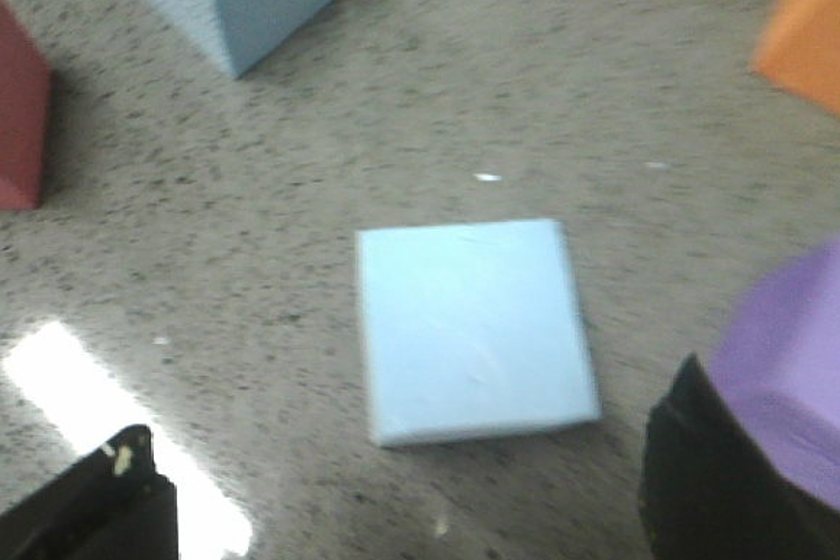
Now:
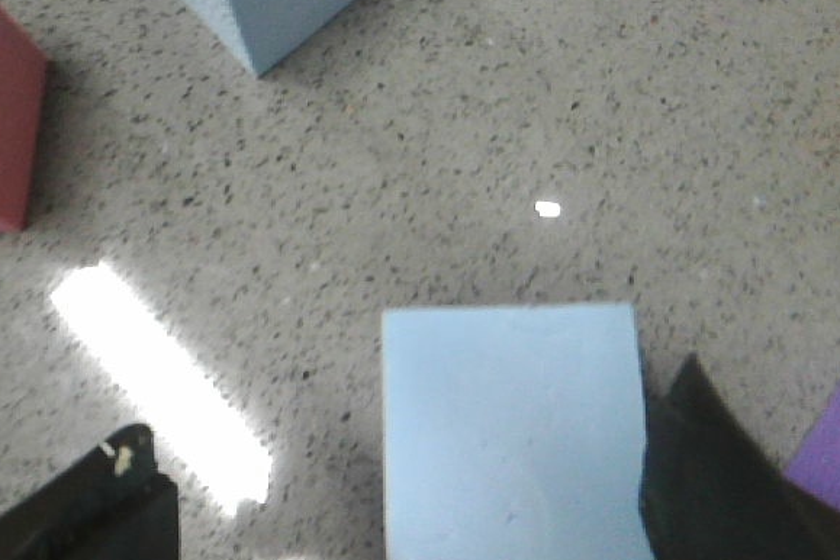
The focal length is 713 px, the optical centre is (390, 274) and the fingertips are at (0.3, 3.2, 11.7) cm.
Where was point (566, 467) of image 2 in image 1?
[513, 342]
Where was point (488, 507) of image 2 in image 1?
[453, 375]
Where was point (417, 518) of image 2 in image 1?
[399, 387]
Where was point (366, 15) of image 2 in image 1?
[322, 29]
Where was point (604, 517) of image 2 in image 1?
[547, 377]
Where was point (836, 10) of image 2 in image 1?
[706, 18]
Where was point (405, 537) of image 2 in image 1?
[392, 401]
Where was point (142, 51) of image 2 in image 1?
[134, 60]
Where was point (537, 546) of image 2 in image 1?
[496, 403]
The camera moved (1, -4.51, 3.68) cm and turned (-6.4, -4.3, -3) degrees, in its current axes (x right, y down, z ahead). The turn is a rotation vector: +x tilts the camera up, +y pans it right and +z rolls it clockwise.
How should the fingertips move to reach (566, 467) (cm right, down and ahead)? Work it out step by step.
Same point in image 1: (513, 342)
Lens distortion: small
Without the rotation = (513, 342) rotated by (6.4, 4.3, 3) degrees = (567, 270)
Parallax in y = 270 - 467 = -197 px
Pixels from centre = 270 - 274 = -4 px
Depth = (focal length · move down - pixels from centre · move ahead) / parallax = (713 · (-4.51) - (-4) · 3.68) / (-197) = (-3215.63 - (-14.72)) / (-197) = -3200.91 / (-197) = 16.2 cm
Right of the camera = (x - centre x) · depth / focal length = (566 - 390) · 16.2 / 713 = 4.0 cm
Down from the camera = (y - centre y) · depth / focal length = (467 - 274) · 16.2 / 713 = 4.4 cm
From the fingertips = (right, down, depth) - fingertips = (4.0, 4.4, 16.2) - (0.3, 3.2, 11.7) = (3.7, 1.2, 4.5) cm
If I closed now, would that point be between the fingertips? no
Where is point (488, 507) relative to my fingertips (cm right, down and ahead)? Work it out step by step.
Same point in image 1: (453, 375)
Lens distortion: small
Without the rotation = (453, 375) rotated by (6.4, 4.3, 3) degrees = (503, 300)
Parallax in y = 300 - 507 = -207 px
Pixels from centre = 300 - 274 = 26 px
Depth = (focal length · move down - pixels from centre · move ahead) / parallax = (713 · (-4.51) - 26 · 3.68) / (-207) = (-3215.63 - 95.68) / (-207) = -3311.31 / (-207) = 16.0 cm
Right of the camera = (x - centre x) · depth / focal length = (488 - 390) · 16.0 / 713 = 2.2 cm
Down from the camera = (y - centre y) · depth / focal length = (507 - 274) · 16.0 / 713 = 5.2 cm
From the fingertips = (right, down, depth) - fingertips = (2.2, 5.2, 16.0) - (0.3, 3.2, 11.7) = (1.9, 2.0, 4.3) cm
If I closed now, would that point be between the fingertips? no
